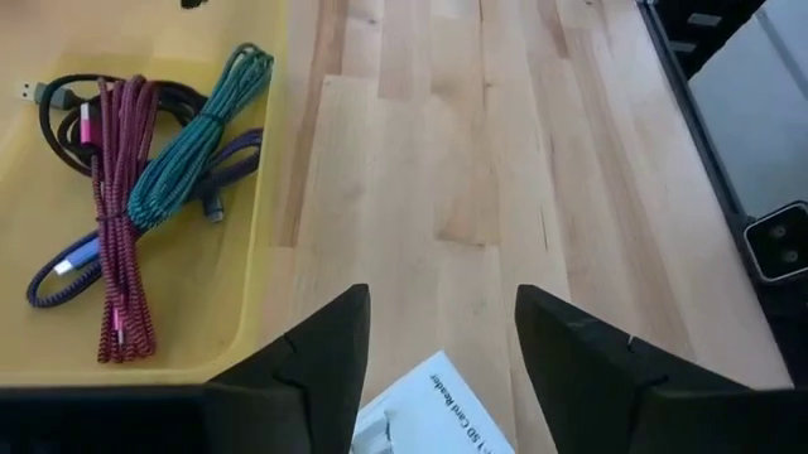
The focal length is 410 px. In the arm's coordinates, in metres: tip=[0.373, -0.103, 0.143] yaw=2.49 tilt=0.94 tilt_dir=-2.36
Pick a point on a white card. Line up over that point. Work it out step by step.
White card: at (429, 410)
Where the gripper would land: (379, 404)
Error right in the image ≈ 0.028 m
Error up in the image ≈ -0.002 m
Image right, in the arm's axes = (cos(yaw), sin(yaw)) = (cos(2.49), sin(2.49)) = (-0.795, 0.606)
Image up, in the arm's axes = (-sin(yaw), cos(yaw)) = (-0.606, -0.795)
Move = error right × image right + error up × image up = 0.028 × (-0.795, 0.606) + (-0.002) × (-0.606, -0.795) = (-0.021, 0.019) m
New position = tip + move = (0.373, -0.103) + (-0.021, 0.019) = (0.352, -0.084) m
Distance to move = √((-0.021)² + 0.019²) = 0.028 m
Lined up already (within 0.02 m)? 0.028 ≥ 0.02, so no
